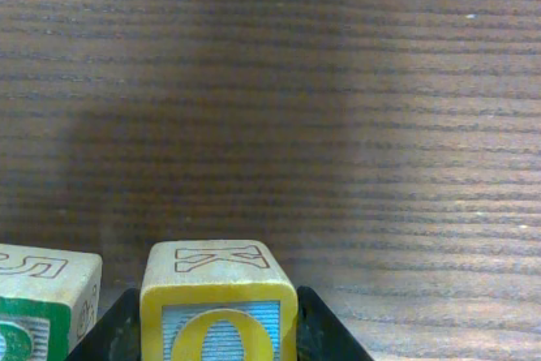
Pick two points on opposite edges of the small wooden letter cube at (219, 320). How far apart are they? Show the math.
Physical size ≈ 2.9 cm
Opposite edges: (141, 320), (296, 320)
Size in the image = 296 − 141 = 155 px
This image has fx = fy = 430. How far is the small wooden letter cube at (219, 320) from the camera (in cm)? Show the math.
Distance = focal length × physical size ÷ size in the image = 430 × 2.9 ÷ 155 = 8.0 cm
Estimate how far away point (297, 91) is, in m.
0.107
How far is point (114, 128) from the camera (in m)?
0.105
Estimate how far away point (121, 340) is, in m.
0.077
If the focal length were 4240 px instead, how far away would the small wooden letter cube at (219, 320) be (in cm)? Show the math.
Distance = focal length × physical size ÷ size in the image = 4240 × 2.9 ÷ 155 = 79.3 cm
